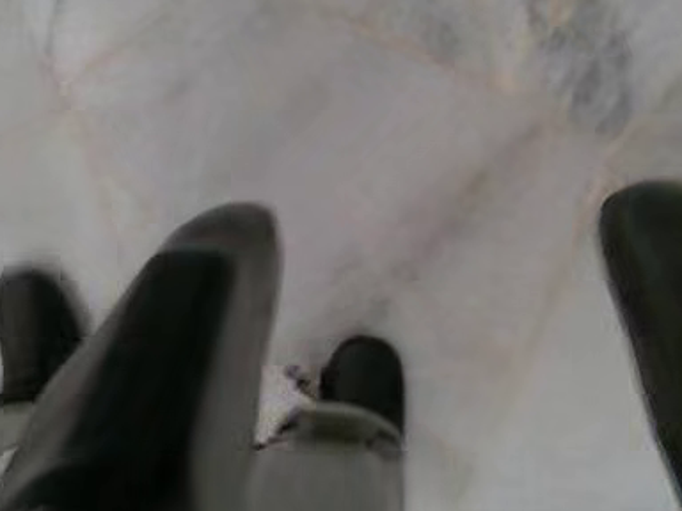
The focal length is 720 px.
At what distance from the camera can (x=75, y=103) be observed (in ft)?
2.265

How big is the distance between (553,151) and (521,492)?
30.6cm

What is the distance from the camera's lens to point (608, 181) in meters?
0.639

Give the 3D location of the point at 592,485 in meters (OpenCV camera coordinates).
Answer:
(0.221, 0.201, 0.655)

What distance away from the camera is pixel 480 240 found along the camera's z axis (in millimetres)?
653

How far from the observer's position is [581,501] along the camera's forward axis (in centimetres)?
65.7

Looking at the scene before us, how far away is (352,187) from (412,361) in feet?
0.549

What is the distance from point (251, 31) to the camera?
668 millimetres

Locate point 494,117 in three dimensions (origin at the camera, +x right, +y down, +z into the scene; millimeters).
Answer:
(139, -126, 647)

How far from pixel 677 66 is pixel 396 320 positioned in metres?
0.341

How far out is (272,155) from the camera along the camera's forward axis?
0.671 m

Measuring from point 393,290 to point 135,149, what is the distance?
0.915ft

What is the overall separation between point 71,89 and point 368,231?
32.1 cm

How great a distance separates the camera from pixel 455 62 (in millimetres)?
649

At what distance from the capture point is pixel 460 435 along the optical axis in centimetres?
66.4

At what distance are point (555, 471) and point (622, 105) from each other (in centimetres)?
33.2

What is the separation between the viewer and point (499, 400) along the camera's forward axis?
65.9 centimetres

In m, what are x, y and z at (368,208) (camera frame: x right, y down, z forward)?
(0.025, -0.044, 0.662)
